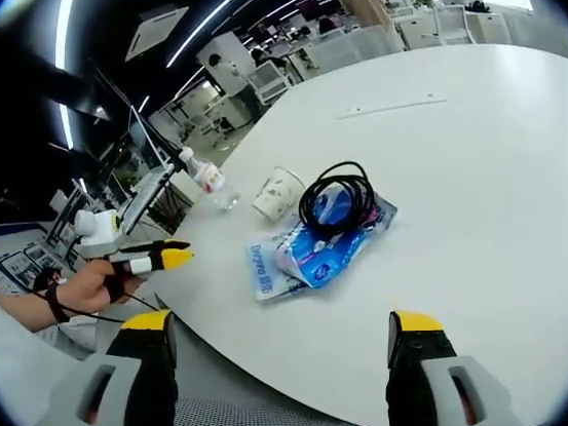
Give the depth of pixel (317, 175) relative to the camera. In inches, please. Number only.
16.2

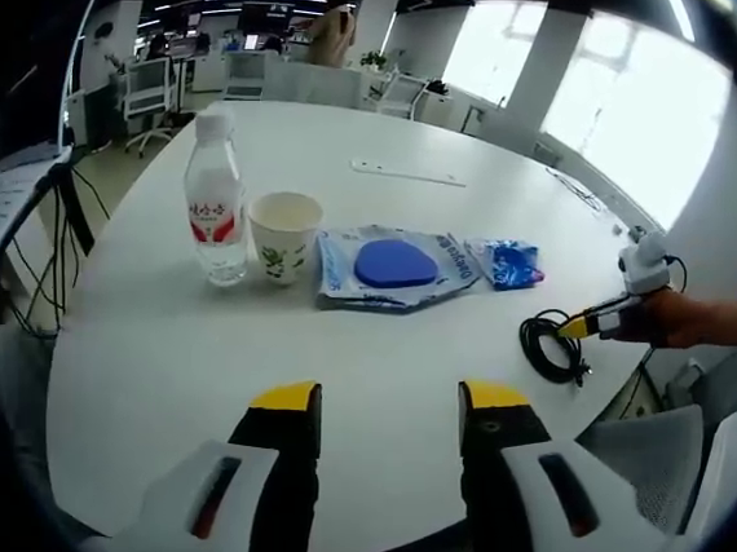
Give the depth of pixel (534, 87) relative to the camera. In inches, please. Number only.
83.6

